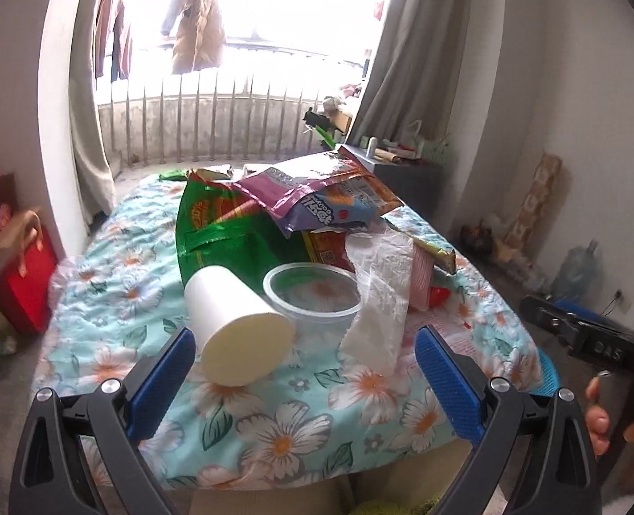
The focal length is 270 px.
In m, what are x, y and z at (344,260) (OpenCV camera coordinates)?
(0.032, 0.003, 0.321)

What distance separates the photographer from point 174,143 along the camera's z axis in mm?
1957

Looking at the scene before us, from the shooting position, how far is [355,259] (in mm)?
268

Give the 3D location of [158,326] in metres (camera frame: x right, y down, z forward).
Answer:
(-0.147, 0.066, 0.220)

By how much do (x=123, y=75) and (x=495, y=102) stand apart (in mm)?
2482

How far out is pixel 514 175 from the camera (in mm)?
1586

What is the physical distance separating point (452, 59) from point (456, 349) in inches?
71.71

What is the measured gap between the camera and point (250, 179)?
0.311m

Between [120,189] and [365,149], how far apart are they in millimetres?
1651

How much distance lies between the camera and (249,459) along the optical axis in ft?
0.477

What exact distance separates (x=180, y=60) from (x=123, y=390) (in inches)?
72.35

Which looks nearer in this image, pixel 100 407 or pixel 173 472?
pixel 100 407

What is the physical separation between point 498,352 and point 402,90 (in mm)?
1569

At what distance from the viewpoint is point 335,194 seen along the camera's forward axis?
319 millimetres

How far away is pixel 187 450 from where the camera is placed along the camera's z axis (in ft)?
0.460

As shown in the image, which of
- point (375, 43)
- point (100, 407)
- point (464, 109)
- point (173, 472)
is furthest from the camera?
point (464, 109)

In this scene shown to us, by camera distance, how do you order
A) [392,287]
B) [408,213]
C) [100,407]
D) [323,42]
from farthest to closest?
[323,42], [408,213], [392,287], [100,407]

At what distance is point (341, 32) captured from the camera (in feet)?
6.330

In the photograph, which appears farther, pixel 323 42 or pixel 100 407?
pixel 323 42

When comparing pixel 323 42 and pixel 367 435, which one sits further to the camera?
pixel 323 42

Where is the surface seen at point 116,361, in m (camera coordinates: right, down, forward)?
(-0.172, 0.091, 0.177)

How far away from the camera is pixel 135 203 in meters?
0.398

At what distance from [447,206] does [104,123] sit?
106.26 inches
